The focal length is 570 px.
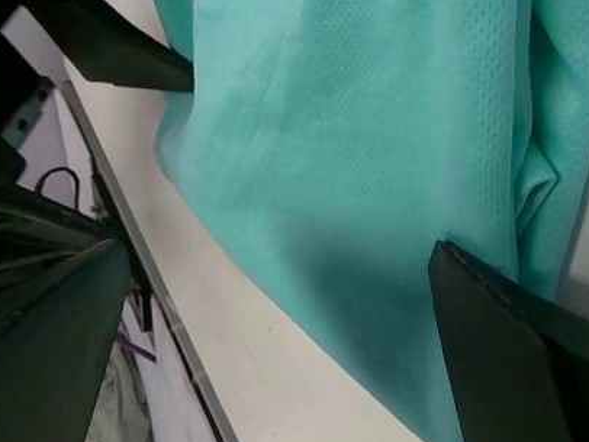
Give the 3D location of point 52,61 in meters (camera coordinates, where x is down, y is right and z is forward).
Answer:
(-0.214, -0.323, 0.751)

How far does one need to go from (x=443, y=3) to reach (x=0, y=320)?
9.7 cm

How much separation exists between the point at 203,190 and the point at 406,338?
0.091m

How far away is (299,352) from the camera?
0.262 metres

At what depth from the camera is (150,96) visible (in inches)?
15.54

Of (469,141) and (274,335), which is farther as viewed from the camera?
(274,335)

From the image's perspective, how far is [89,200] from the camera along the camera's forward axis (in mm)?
779

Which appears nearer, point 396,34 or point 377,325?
point 396,34

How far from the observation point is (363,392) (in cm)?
21.6

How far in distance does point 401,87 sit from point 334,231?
0.050m

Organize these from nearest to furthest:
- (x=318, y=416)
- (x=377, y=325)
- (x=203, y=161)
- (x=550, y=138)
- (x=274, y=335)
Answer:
(x=550, y=138) → (x=377, y=325) → (x=203, y=161) → (x=318, y=416) → (x=274, y=335)

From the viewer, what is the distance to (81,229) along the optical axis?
223mm

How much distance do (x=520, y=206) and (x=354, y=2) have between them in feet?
0.192

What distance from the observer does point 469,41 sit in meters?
0.104

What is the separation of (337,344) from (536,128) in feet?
0.297

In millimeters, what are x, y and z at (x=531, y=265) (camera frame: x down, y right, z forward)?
(10, 52, 125)

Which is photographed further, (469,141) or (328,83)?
(328,83)

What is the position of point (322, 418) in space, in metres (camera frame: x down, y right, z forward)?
(0.087, 0.013, 0.254)

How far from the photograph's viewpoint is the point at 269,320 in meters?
0.287

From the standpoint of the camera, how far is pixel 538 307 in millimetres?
99

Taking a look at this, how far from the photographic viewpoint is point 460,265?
0.417ft

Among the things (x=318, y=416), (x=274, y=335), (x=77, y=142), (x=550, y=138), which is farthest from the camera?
(x=77, y=142)

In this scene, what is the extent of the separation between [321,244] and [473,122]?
0.233 feet
